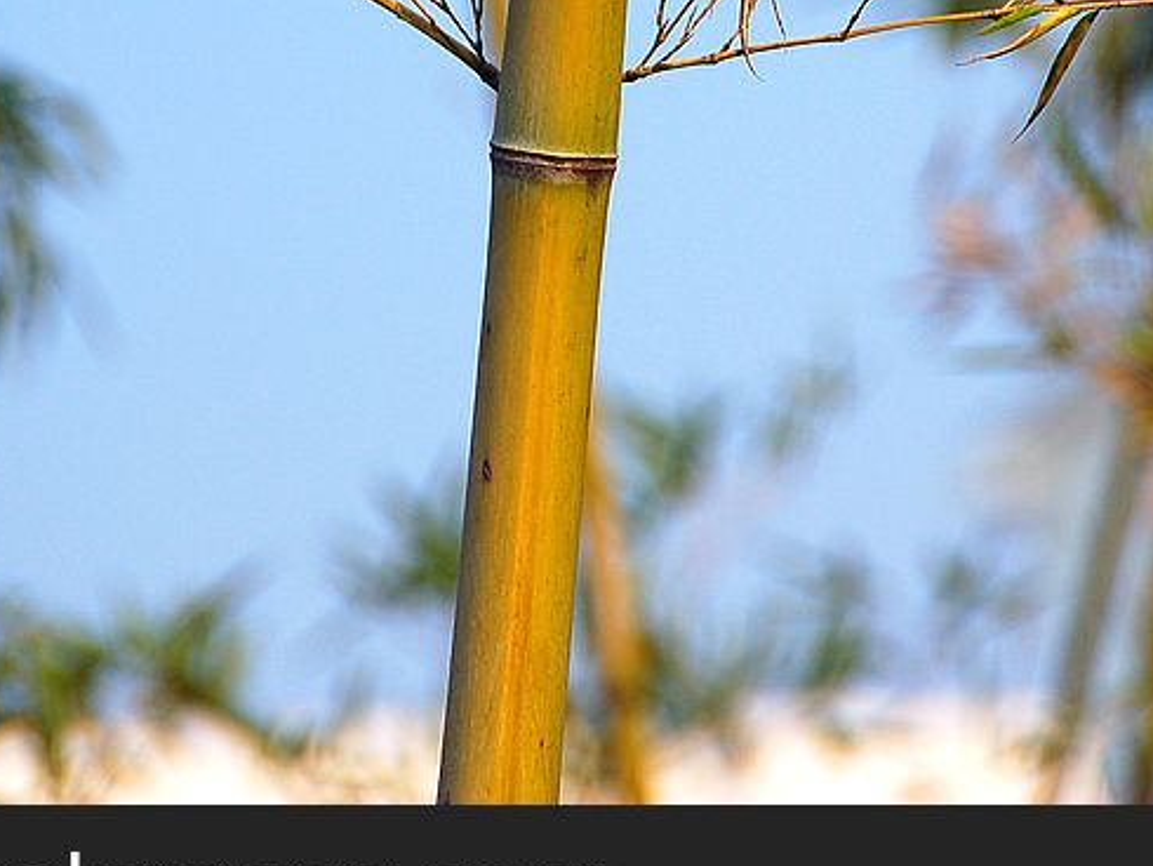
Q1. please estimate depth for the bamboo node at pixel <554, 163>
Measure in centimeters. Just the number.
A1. 96.9

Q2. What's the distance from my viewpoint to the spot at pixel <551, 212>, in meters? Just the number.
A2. 0.972

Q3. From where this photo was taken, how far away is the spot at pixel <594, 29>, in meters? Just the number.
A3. 0.969

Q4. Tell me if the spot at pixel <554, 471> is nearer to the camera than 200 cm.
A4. Yes.

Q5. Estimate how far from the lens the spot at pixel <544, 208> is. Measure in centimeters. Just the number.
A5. 97.1

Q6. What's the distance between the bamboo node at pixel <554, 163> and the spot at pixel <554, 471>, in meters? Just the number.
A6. 0.100

